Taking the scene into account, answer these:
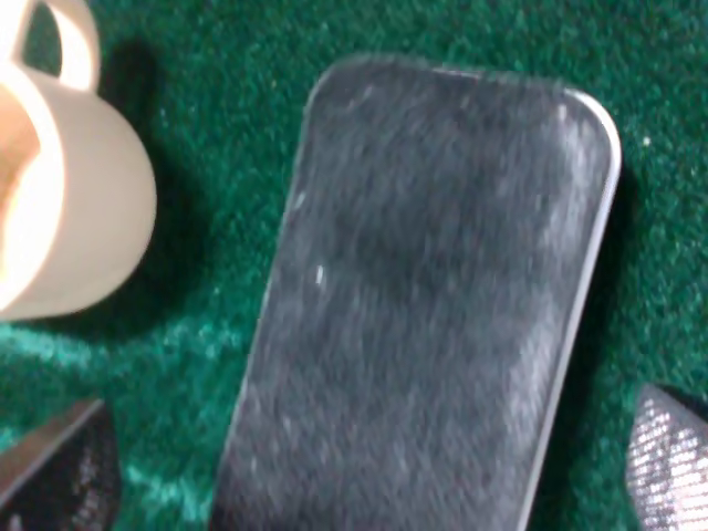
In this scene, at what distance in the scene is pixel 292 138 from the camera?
0.152 metres

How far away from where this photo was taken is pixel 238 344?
156mm

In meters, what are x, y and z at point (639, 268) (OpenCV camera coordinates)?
(0.058, 0.000, 0.134)

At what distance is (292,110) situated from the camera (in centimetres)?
15.2

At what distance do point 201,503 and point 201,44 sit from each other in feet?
0.355

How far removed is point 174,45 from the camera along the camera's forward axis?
16.0 centimetres

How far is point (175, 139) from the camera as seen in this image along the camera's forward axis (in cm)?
16.0

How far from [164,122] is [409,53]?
0.060 metres

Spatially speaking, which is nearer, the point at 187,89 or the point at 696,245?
the point at 696,245

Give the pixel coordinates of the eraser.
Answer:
[431,288]

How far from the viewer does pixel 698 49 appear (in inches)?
5.17

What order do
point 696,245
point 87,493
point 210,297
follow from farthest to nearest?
point 210,297, point 696,245, point 87,493

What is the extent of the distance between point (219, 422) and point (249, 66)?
0.273ft

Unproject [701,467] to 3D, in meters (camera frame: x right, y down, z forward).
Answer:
(0.049, 0.028, 0.094)

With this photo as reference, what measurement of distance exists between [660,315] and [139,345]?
0.383 feet

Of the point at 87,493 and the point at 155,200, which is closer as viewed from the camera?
the point at 87,493

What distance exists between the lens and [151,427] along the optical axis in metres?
0.162

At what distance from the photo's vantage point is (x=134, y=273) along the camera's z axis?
163 mm
